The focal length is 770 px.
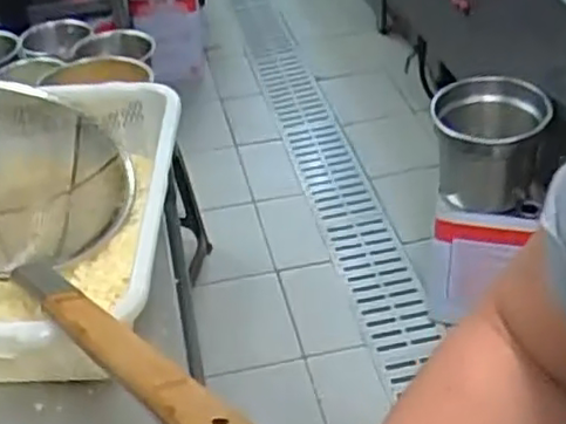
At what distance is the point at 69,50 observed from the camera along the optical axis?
1.359m

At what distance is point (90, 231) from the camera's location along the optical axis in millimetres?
884

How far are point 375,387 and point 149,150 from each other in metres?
1.122

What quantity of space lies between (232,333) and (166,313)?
1.265m

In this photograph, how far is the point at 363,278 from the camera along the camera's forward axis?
2276mm

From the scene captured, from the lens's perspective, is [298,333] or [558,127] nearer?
[558,127]

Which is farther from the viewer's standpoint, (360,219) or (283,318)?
(360,219)

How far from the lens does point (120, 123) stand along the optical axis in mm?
1023

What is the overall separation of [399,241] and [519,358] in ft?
6.689

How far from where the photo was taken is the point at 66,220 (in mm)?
897

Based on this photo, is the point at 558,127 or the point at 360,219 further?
the point at 360,219

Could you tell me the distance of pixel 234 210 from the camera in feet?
8.556

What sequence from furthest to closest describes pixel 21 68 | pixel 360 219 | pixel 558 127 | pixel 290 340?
1. pixel 360 219
2. pixel 290 340
3. pixel 558 127
4. pixel 21 68

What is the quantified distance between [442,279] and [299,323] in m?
0.415

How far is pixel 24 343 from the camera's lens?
64.3 cm

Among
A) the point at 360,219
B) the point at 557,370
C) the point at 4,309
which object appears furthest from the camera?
the point at 360,219

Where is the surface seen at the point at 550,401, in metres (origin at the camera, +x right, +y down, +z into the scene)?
(0.143, 0.102, 0.414)

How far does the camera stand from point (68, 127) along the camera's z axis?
1.042 metres

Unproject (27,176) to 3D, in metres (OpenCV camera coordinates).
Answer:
(-0.315, -0.044, 0.944)

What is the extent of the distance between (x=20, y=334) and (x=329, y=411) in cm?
135.3

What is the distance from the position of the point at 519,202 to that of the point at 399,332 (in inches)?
20.71

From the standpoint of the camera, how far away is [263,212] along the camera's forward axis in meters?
2.640

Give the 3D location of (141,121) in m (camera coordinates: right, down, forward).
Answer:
(-0.187, -0.120, 1.014)
